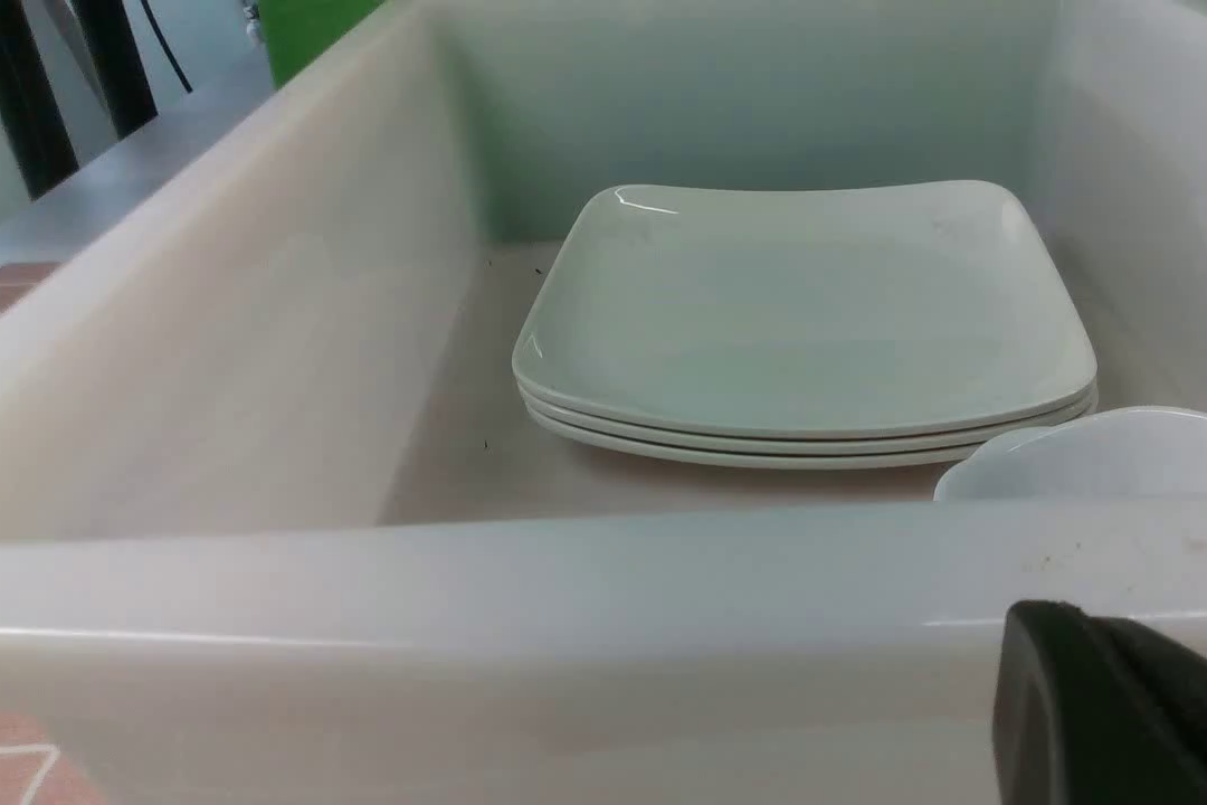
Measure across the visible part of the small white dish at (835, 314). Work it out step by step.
Actual size ≈ 23.5 cm
Edges: (530, 315), (1073, 307)
Apparent size = √((1073 - 530)² + (315 - 307)²) = 543 px
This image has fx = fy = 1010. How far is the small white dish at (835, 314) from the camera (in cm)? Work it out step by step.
Depth = focal length × actual size / apparent size = 1010 × 23.5 / 543 = 43.7 cm
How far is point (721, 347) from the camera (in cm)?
44.4
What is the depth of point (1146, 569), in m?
0.14
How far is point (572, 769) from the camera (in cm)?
15.6
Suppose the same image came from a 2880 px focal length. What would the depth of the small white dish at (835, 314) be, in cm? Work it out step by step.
Depth = focal length × actual size / apparent size = 2880 × 23.5 / 543 = 124.6 cm
